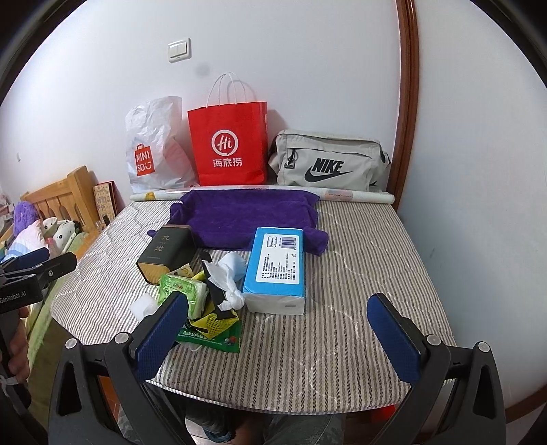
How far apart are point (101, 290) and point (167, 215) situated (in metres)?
0.297

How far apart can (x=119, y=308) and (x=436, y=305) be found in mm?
621

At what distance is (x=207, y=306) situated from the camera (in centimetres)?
29.3

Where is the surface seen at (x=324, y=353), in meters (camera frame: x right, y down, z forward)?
(0.068, 0.176, 0.265)

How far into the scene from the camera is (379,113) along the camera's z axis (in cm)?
60.3

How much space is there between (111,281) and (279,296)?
382 mm

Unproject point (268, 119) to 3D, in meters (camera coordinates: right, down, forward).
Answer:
(-0.032, -0.388, 0.651)

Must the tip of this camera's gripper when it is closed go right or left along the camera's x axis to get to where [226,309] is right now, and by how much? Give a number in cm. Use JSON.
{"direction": "left", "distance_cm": 7.4}

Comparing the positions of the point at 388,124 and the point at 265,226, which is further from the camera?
the point at 388,124

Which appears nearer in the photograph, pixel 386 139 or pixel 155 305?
pixel 155 305

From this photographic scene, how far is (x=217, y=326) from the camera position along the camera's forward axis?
268 millimetres

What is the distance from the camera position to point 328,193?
58.8 centimetres

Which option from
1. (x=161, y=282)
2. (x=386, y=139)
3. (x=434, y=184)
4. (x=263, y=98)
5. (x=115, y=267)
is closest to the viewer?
(x=161, y=282)

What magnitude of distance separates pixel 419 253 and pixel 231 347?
0.637 meters

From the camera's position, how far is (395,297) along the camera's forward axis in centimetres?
33.6

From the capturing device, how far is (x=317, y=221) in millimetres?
527

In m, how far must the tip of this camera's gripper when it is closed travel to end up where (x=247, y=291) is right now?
0.173

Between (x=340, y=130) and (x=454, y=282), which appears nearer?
(x=454, y=282)

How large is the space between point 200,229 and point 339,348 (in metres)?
0.402

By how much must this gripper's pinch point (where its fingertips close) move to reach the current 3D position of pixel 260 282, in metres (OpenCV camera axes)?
(-0.027, 0.036, 0.170)

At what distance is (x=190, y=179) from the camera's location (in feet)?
2.184

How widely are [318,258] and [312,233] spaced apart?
0.055 metres

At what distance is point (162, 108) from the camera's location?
0.494m

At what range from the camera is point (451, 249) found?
42.8cm

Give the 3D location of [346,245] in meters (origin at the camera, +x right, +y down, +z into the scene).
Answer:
(0.153, 0.027, 0.453)

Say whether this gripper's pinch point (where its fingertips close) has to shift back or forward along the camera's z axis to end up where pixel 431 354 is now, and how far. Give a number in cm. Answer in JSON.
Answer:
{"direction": "back", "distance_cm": 7.6}

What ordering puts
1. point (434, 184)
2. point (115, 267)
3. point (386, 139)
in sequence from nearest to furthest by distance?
point (115, 267) → point (434, 184) → point (386, 139)
